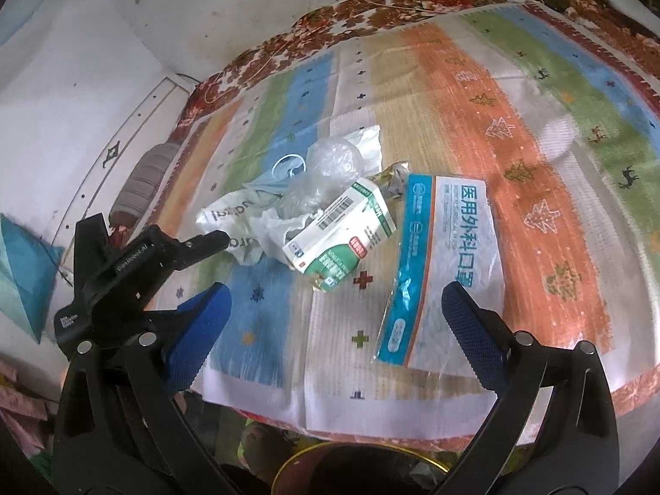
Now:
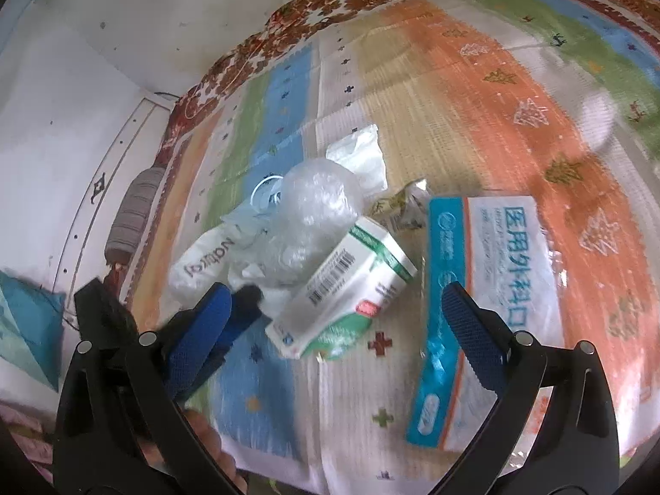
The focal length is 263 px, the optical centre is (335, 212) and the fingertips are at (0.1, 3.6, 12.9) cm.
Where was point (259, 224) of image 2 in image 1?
[276, 191]
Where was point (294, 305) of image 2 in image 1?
[307, 230]
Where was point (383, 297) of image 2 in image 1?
[369, 241]
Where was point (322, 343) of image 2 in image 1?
[321, 265]
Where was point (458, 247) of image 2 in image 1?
[425, 206]
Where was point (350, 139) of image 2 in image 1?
[357, 133]
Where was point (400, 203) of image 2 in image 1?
[388, 177]
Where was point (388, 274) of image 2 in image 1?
[375, 222]
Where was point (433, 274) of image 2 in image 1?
[406, 223]
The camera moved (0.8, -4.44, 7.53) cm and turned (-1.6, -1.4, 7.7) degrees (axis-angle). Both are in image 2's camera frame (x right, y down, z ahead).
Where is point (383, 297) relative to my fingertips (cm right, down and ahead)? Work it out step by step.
In image 1: (369, 241)
Lens distortion: small
With the camera's turn undone = (369, 241) rotated by (1.6, 1.4, -7.7) degrees = (379, 228)
Shift in y = 228 - 297 = -69 px
Pixels from centre = 228 - 212 = 16 px
Depth = (focal length * move down - pixels from centre * move ahead) / shift = (263 * (-4.44) - 16 * 7.53) / (-69) = (-1167.72 - 120.48) / (-69) = -1288.2 / (-69) = 18.7 cm
Right of the camera ≈ 3.6 cm
Down from the camera ≈ 6.3 cm
From the fingertips = (right, down, depth) - fingertips = (3.6, 6.3, 18.7) - (0.1, 3.6, 12.9) = (3.5, 2.7, 5.8) cm
Would the fingertips close on that exact spot? no
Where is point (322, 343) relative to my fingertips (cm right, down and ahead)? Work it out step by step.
In image 1: (321, 265)
Lens distortion: too large to triangulate
Depth ≈ 15.8 cm
Right of the camera ≈ -0.9 cm
Down from the camera ≈ 8.6 cm
From the fingertips = (right, down, depth) - fingertips = (-0.9, 8.6, 15.8) - (0.1, 3.6, 12.9) = (-1.0, 5.0, 2.9) cm
Would the fingertips close on that exact spot? no
